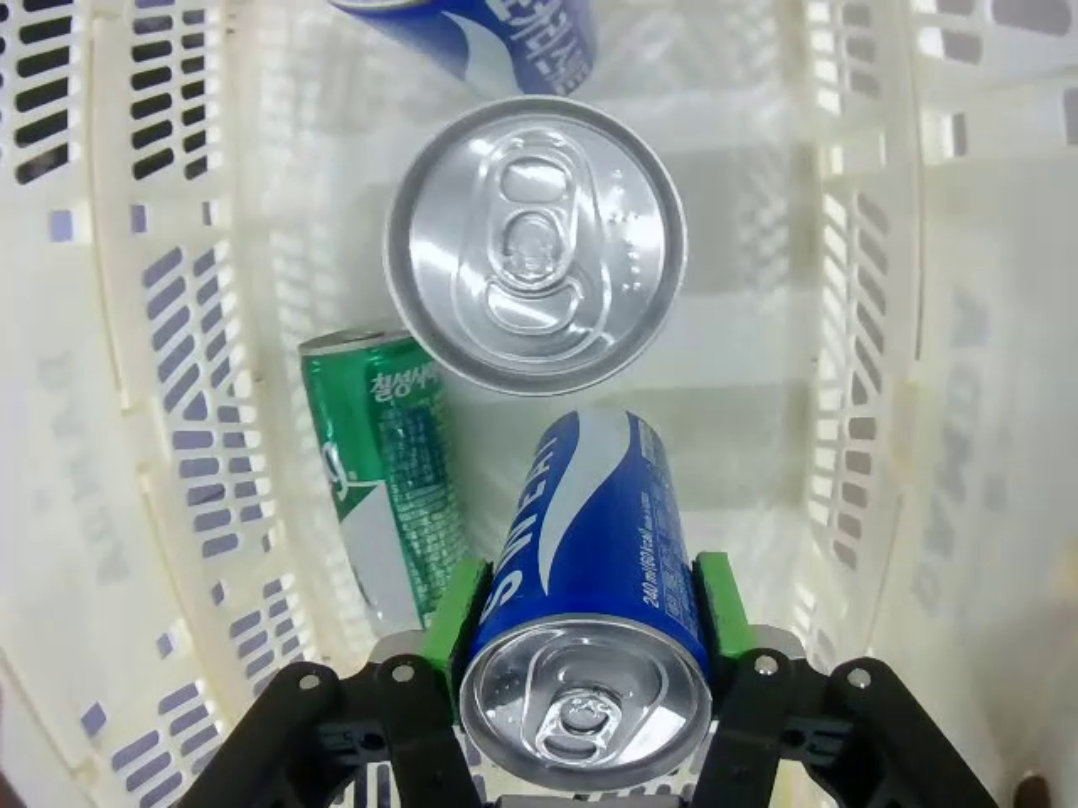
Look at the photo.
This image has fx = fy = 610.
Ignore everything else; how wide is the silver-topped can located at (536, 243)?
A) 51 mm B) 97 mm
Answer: A
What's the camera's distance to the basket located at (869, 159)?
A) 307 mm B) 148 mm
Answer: B
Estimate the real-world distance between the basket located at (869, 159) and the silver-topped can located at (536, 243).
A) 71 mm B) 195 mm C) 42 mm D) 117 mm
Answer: D
